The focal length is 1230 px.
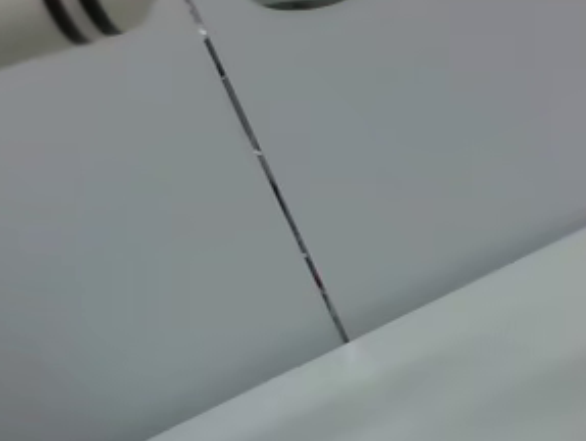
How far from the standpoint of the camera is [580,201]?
0.931 m

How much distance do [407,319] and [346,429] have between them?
0.160 meters

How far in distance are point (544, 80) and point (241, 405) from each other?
1.060ft

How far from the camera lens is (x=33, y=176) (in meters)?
0.871

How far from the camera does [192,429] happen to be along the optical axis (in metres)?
0.867

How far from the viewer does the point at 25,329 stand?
88.6 cm

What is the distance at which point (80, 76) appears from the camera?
0.866 m

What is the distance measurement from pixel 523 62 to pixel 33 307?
0.395 m

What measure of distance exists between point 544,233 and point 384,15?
20.4 cm

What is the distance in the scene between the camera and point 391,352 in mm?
849

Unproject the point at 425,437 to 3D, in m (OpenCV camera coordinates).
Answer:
(0.076, 0.124, 0.697)

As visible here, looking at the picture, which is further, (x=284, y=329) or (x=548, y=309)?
(x=284, y=329)

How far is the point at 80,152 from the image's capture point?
873 millimetres

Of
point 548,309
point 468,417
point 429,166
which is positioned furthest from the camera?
point 429,166

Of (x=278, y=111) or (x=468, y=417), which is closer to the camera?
(x=468, y=417)

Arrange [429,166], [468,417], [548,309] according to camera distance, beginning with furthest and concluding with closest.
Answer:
[429,166] > [548,309] > [468,417]

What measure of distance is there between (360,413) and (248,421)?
0.100m

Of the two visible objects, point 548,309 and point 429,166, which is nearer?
point 548,309

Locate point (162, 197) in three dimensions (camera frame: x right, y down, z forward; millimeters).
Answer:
(-93, -17, 887)

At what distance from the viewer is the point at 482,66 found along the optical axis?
0.904 metres

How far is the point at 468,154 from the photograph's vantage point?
914mm

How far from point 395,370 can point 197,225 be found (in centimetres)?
18.6

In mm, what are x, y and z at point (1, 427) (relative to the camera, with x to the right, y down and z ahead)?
(-212, 151, 895)
